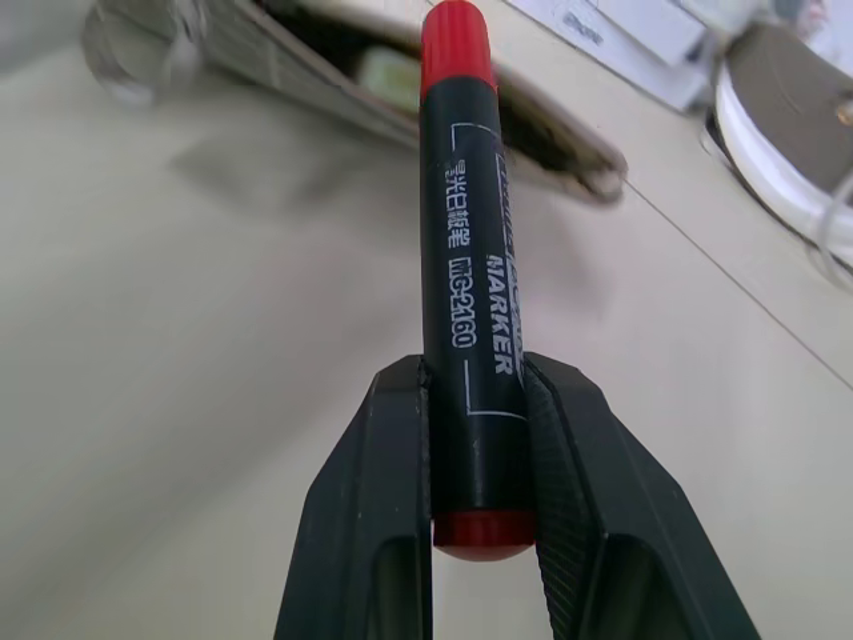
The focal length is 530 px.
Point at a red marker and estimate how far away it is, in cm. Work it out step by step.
Pixel: (467, 254)
Edge pixels: (421, 282), (516, 277)
Span in pixels = sqrt((516 - 421)**2 + (282 - 277)**2) = 95 px
True span ~ 1.7 cm
Distance from the camera = focal length * true span / span in pixels = 530 * 1.7 / 95 = 9.5 cm
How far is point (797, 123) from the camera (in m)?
0.316
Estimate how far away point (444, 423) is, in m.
0.084
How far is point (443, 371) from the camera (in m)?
0.087
